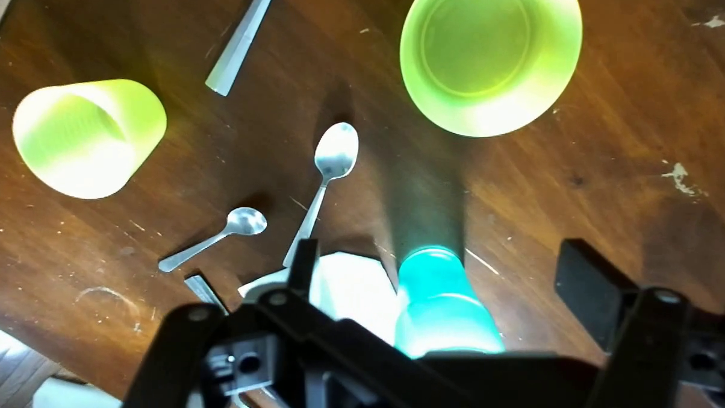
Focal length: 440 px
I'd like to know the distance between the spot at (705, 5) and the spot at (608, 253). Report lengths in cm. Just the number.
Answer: 21.9
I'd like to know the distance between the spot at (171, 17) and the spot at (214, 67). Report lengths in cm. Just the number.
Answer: 4.6
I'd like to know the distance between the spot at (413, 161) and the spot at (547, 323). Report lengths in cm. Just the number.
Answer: 24.0
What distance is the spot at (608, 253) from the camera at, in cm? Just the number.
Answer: 42.9
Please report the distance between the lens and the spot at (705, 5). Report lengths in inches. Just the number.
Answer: 13.0
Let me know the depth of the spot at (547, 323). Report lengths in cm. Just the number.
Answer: 47.2
